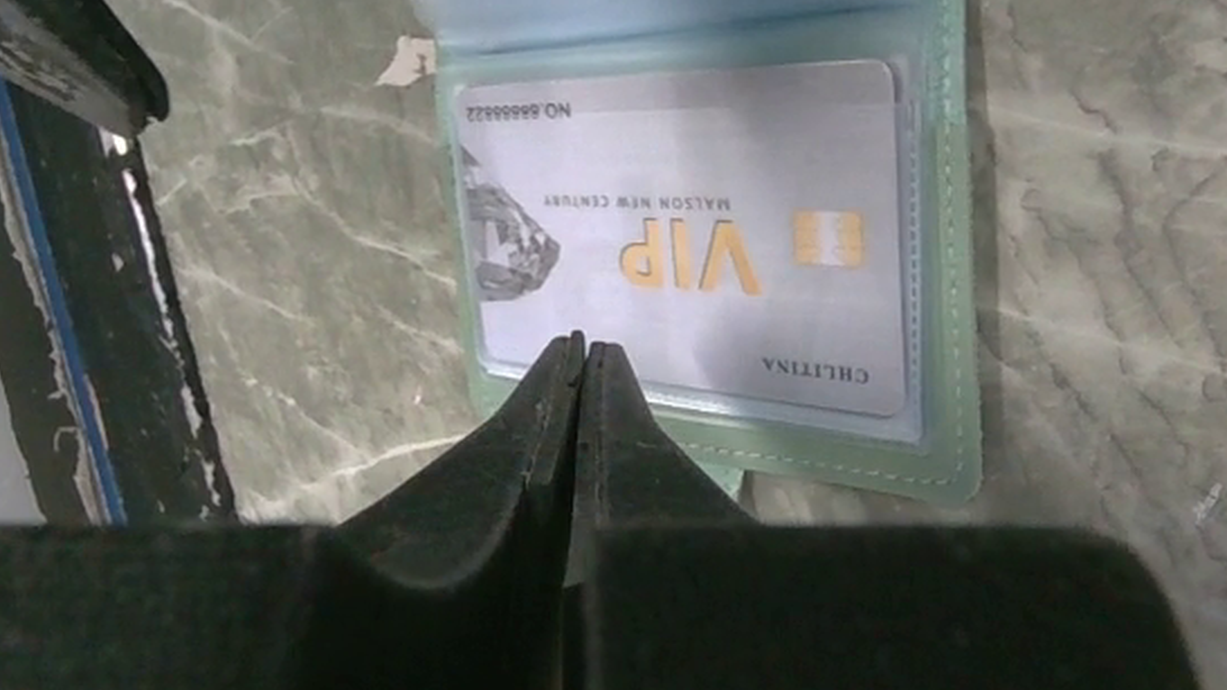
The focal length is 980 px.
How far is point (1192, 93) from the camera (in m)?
0.124
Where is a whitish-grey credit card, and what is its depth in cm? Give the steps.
Position in the image: (679, 198)
Edges: (673, 72), (689, 388)
Span in pixels = sqrt((689 - 673)^2 + (388 - 72)^2) = 316 px
Physical span ≈ 5.6 cm
Distance from the camera = focal length * physical span / span in pixels = 980 * 5.6 / 316 = 17.4 cm
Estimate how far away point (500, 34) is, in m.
0.179
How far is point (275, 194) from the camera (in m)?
0.240
